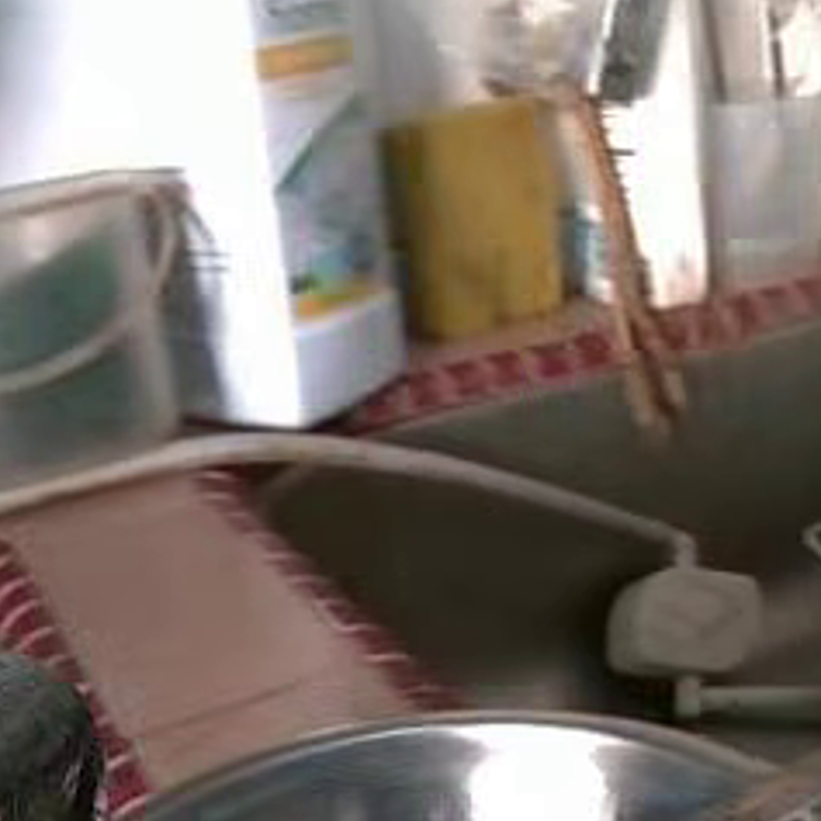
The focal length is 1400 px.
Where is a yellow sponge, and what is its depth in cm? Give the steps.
Location: (472, 174)
Endpoints: (463, 108), (493, 327)
Size in pixels = √((493 − 463)² + (327 − 108)²) = 221 px
Real size ≈ 9.1 cm
Depth = focal length × real size ÷ size in pixels = 1400 × 9.1 ÷ 221 = 57.6 cm
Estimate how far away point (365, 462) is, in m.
0.519
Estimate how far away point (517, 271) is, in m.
0.605
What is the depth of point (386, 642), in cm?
36.5
